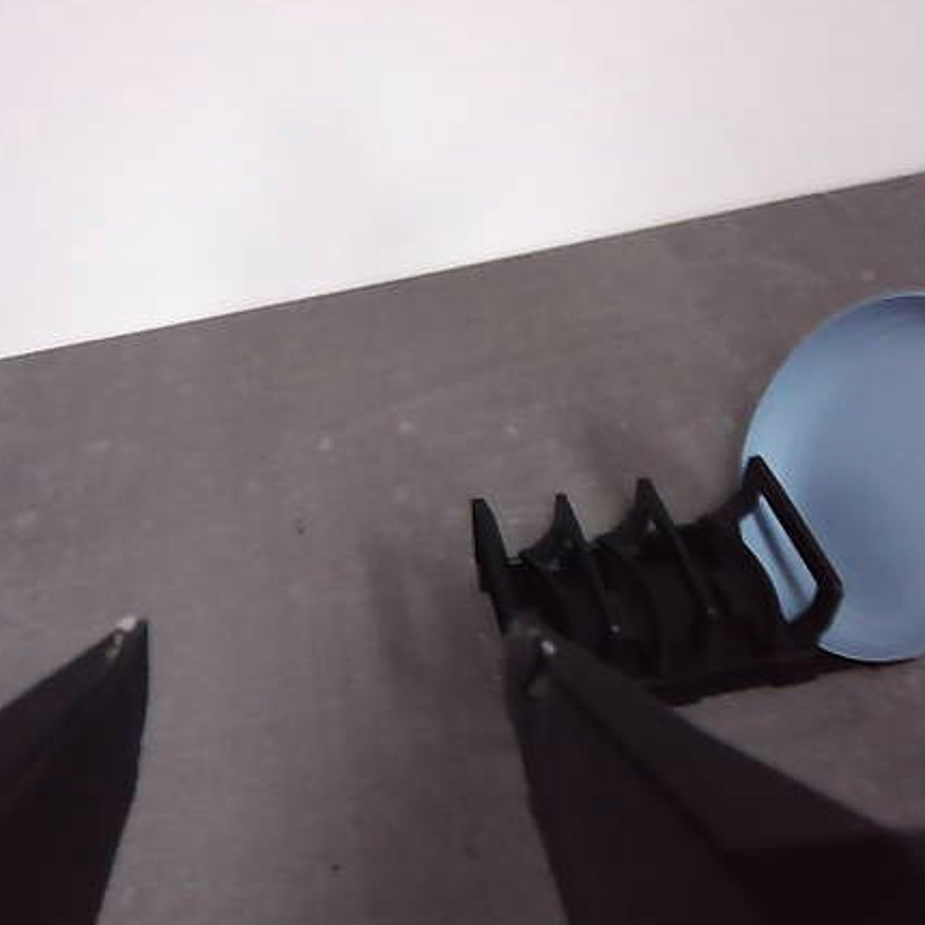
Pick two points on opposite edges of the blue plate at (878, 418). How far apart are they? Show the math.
Physical size ≈ 19.6 cm
Edge pixels: (872, 302), (872, 659)
Size in the image = 659 − 302 = 357 px
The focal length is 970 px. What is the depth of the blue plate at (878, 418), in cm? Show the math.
Depth = focal length × physical size / size in the image = 970 × 19.6 / 357 = 53.3 cm
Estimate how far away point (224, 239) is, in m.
0.864
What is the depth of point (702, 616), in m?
0.549
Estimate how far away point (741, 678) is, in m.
0.559
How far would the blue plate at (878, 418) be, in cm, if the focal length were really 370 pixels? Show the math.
Depth = focal length × physical size / size in the image = 370 × 19.6 / 357 = 20.3 cm
